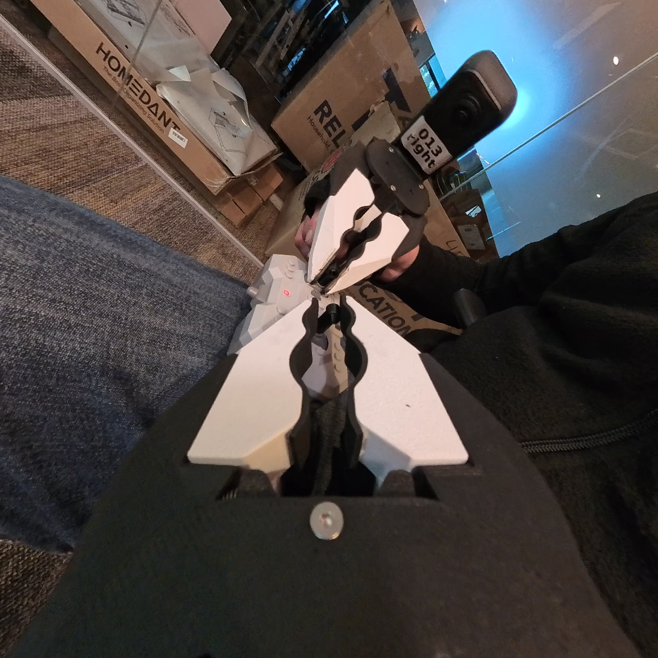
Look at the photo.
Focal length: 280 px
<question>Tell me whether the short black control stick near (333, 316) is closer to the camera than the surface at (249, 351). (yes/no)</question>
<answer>No</answer>
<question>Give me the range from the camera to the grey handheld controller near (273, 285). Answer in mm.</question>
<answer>~157mm</answer>
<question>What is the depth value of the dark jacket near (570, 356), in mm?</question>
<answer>~167mm</answer>
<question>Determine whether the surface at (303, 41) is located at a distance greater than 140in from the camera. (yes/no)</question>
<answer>No</answer>
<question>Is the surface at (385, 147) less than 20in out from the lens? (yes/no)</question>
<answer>Yes</answer>
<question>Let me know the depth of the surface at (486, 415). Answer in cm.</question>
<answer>~7.3cm</answer>
